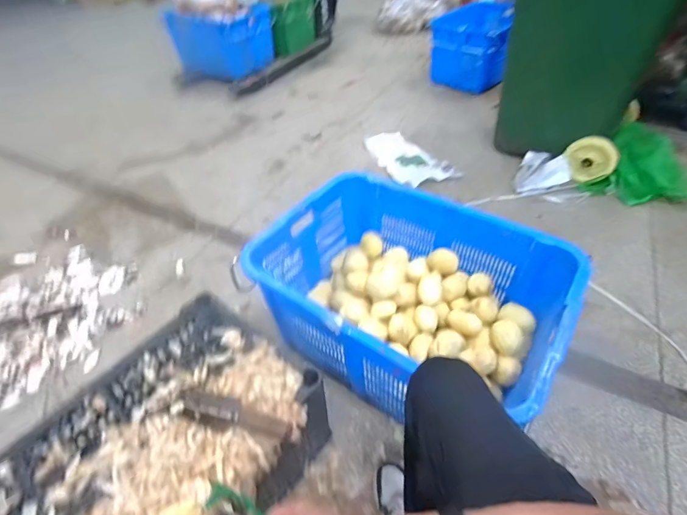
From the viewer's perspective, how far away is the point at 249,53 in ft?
7.360

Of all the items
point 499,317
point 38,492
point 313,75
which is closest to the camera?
point 38,492

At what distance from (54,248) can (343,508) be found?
4.620 ft

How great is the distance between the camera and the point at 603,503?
73.2 centimetres

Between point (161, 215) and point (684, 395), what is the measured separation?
178.2 centimetres

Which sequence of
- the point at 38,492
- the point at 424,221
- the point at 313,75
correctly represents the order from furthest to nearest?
the point at 313,75
the point at 424,221
the point at 38,492

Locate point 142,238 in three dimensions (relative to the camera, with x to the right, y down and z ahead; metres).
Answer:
(-0.803, -0.076, 1.457)

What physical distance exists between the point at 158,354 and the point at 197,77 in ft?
6.909

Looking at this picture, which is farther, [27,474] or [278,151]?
[278,151]

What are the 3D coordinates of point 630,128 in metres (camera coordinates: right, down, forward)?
(1.132, -0.511, 1.444)

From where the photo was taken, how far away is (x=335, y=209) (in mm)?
1089

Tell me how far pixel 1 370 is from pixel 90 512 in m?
0.771

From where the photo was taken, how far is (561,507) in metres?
0.334

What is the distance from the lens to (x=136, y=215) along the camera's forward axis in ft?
5.138

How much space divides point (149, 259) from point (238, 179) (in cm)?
56.5

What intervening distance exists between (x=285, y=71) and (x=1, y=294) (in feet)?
6.644

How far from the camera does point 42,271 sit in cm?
132.6

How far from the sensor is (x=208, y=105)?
2.223m

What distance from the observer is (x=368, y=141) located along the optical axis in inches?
73.99

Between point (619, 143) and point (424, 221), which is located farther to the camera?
point (619, 143)

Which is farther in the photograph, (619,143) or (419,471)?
(619,143)

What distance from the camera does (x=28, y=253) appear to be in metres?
1.390

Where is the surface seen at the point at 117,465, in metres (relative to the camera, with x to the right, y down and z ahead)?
(-0.368, 0.339, 0.594)
